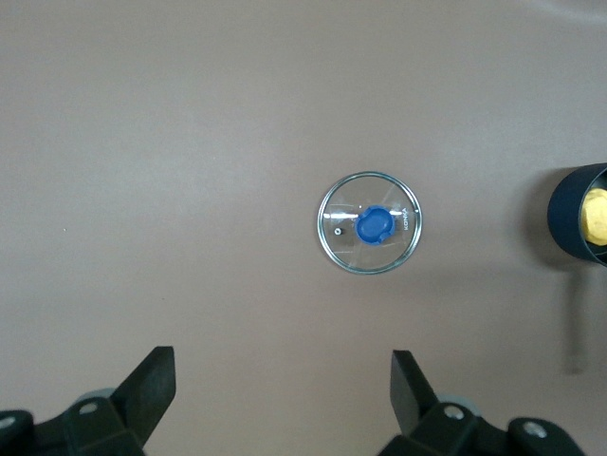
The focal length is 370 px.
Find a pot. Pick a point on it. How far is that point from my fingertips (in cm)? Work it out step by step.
Where the fingertips would meet: pixel (283, 371), depth ≈ 16.4 cm
Pot: pixel (566, 214), depth ≈ 55.9 cm
Forward = object depth - fingertip depth = 55.9 - 16.4 = 39.5 cm
Right of the fingertips ≈ 40.9 cm
Down from the fingertips ≈ -9.0 cm
Total distance = √(forward² + right² + down²) = √(39.5² + 40.9² + (-9.0)²) = 57.6 cm
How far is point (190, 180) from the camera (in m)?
0.619
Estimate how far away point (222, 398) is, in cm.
64.9
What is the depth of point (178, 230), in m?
0.627
